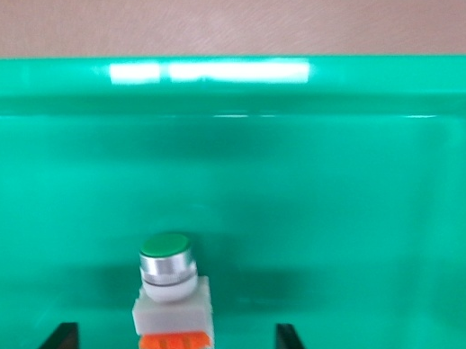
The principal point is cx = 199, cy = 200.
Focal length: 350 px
1. Express the green button's location in a fingertip-centered frame whose axes match the camera (x right, y down, z forward). Units: centimeters.
(-0.8, -4.0, 0.9)
